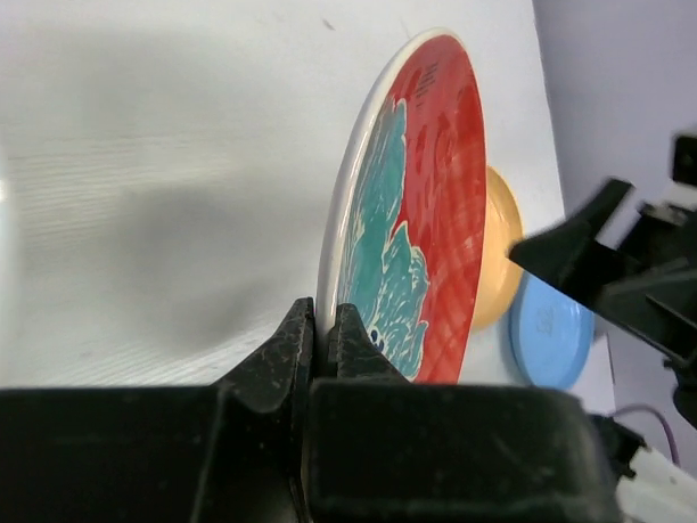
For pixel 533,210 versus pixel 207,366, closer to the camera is pixel 207,366.
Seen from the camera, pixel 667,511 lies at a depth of 44.4 cm.
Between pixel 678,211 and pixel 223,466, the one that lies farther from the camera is pixel 678,211.
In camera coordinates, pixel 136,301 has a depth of 33.4 cm.
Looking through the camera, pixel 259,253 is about 39.4 cm away.
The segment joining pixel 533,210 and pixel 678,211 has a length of 32.3 cm.
